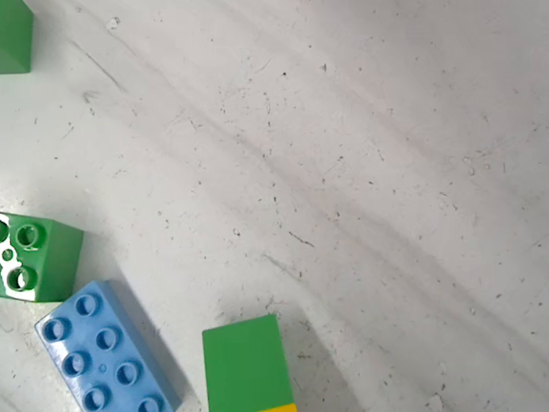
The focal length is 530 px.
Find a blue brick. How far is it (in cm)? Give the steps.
Position in the image: (126, 398)
Edge pixels: (71, 391), (145, 346)
Size in the image = √((145 − 71)² + (391 − 346)²) = 87 px
True size ≈ 3.4 cm
Distance from the camera = focal length × true size ÷ size in the image = 530 × 3.4 ÷ 87 = 20.7 cm
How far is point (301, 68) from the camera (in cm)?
27.2
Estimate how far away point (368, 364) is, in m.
0.241
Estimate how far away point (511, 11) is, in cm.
27.6
